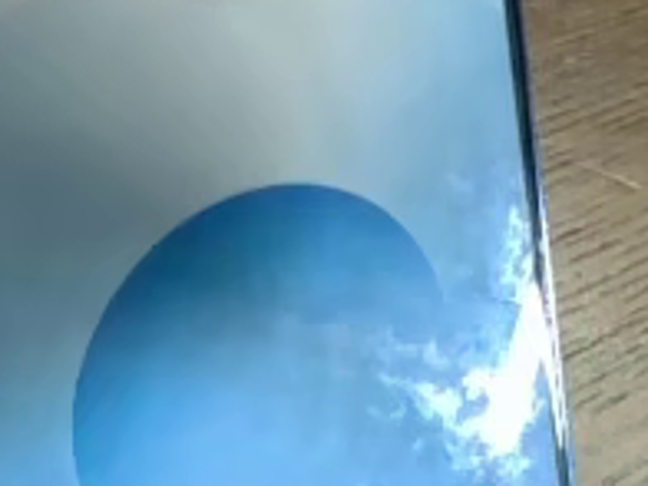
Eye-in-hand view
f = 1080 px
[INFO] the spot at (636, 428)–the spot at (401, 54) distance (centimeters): 8.3
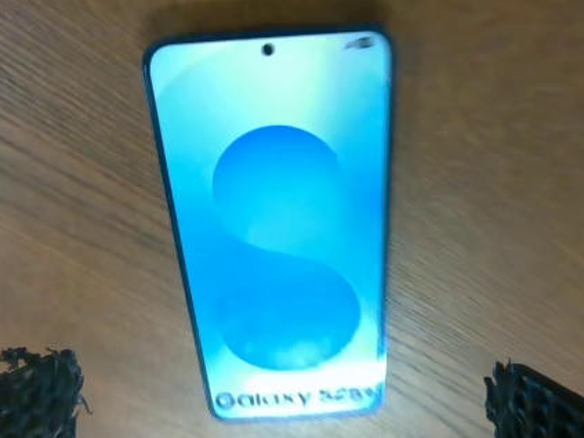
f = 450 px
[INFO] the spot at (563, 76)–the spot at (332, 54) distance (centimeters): 8.2
